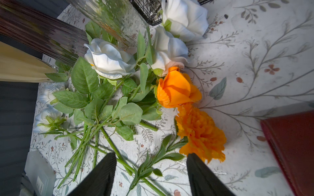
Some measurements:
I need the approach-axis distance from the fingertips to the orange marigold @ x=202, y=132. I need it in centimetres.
3.2 cm.
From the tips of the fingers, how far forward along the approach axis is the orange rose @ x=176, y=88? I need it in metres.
0.068 m.
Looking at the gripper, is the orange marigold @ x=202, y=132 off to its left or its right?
Right.
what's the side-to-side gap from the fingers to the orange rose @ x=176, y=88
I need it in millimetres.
Right by 31 mm.
